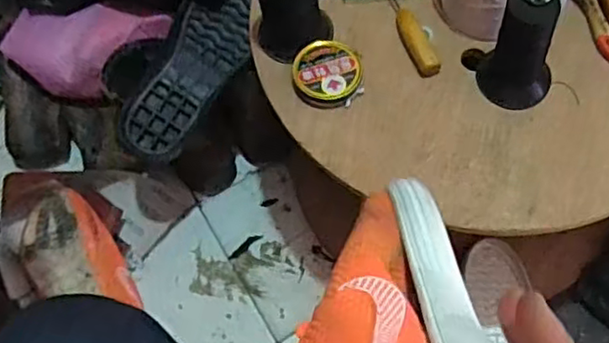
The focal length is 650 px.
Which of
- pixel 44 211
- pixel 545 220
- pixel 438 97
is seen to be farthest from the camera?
pixel 44 211

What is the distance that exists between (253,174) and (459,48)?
0.43 m

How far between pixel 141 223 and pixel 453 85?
53.0 centimetres

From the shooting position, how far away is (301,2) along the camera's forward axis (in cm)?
67.0

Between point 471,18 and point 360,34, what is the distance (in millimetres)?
123

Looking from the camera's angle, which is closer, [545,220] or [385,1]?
[545,220]

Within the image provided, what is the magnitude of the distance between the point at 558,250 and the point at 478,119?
0.34 meters

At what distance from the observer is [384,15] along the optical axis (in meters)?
0.72

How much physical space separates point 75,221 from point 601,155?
0.68m

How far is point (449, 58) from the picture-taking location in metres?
0.68

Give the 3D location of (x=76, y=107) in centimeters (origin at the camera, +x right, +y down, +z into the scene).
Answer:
(-32.2, -9.3, 102.8)

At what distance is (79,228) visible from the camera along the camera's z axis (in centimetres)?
92.1

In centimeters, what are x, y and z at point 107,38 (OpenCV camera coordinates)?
(-26.8, -18.6, 98.2)

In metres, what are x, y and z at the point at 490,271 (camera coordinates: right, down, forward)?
(0.259, 0.139, 0.876)

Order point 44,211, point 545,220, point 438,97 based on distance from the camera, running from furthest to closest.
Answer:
point 44,211
point 438,97
point 545,220

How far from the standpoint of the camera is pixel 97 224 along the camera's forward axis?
93.2 cm

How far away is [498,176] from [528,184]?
0.100 ft

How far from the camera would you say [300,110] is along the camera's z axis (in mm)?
683

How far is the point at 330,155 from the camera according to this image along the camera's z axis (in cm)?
65.5

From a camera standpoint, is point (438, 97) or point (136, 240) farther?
point (136, 240)

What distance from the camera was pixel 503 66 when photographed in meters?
0.63

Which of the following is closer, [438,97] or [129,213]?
[438,97]

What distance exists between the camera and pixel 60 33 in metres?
1.01
